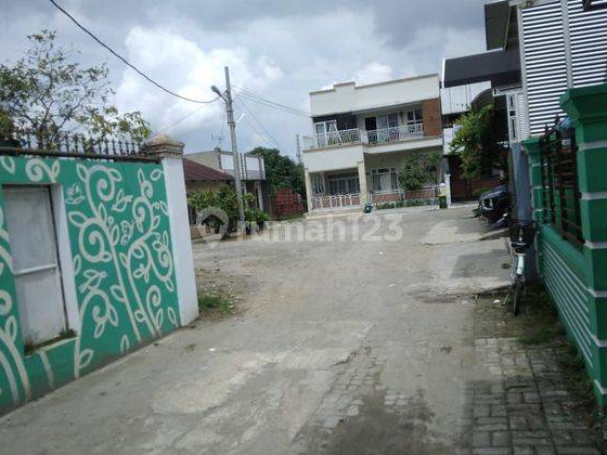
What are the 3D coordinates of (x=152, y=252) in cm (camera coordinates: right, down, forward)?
(-187, 32, 680)

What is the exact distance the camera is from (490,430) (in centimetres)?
359

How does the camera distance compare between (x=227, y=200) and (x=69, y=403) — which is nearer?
(x=69, y=403)

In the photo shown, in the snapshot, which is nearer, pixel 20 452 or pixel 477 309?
pixel 20 452

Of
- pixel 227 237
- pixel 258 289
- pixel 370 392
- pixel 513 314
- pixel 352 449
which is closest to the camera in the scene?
pixel 352 449

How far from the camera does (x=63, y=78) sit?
10954 millimetres

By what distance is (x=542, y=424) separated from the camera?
3573mm

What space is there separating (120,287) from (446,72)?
28.2 m

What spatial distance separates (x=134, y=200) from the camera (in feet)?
21.5

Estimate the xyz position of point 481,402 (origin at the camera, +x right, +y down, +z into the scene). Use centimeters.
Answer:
(132, 130, 408)

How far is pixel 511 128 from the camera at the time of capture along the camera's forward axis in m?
13.3

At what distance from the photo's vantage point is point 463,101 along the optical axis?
28.6 metres

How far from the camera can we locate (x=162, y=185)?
7.13m

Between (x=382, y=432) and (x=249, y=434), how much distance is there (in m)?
0.94

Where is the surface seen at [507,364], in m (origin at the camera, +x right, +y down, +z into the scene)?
(1.78, 1.19, 4.81)

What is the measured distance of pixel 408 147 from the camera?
1150 inches

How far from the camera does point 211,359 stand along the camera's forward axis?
588 cm

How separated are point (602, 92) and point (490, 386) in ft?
7.79

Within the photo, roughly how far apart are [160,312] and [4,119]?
17.4 ft

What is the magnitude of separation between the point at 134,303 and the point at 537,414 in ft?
14.6

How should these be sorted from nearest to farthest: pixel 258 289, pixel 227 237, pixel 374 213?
pixel 258 289
pixel 227 237
pixel 374 213

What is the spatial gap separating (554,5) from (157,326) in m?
8.45
